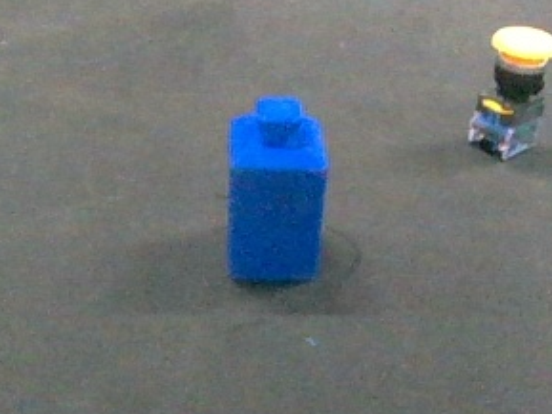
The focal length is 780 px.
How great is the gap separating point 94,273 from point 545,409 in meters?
0.224

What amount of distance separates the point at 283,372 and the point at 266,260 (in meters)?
0.062

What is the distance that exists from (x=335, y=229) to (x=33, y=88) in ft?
0.890

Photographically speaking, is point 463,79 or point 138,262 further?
point 463,79

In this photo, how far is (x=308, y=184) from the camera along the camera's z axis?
0.369 m

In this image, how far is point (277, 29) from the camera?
27.25 inches

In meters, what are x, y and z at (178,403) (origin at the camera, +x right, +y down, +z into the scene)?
(-0.043, 0.085, 0.339)

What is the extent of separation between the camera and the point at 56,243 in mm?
420

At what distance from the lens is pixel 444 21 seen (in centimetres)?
72.7

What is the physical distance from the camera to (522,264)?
429 mm

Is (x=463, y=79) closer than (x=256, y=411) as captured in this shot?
No

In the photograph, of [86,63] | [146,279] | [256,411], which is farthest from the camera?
[86,63]

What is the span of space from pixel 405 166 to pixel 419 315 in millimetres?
136

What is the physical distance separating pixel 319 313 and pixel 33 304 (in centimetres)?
14.2

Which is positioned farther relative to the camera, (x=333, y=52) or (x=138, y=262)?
(x=333, y=52)

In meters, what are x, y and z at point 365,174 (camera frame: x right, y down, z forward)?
(0.056, -0.021, 0.489)

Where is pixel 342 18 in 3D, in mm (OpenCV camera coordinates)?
(62, -179, 723)

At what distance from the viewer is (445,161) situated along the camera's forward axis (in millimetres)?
508

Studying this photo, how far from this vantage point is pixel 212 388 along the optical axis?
34.8cm

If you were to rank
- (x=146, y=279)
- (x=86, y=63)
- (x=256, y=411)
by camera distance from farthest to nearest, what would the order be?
(x=86, y=63), (x=146, y=279), (x=256, y=411)

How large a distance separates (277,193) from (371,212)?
4.01 inches

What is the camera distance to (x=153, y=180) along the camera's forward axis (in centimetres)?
47.4

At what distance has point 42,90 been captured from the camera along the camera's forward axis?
0.571 meters
